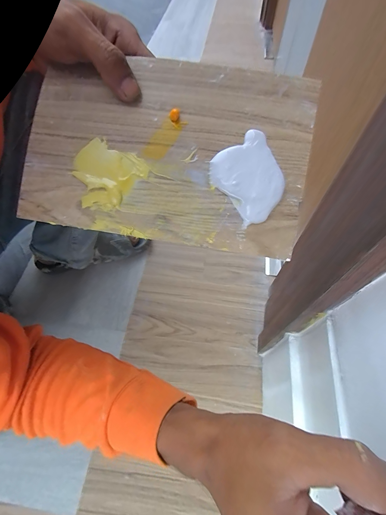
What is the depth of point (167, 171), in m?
0.210
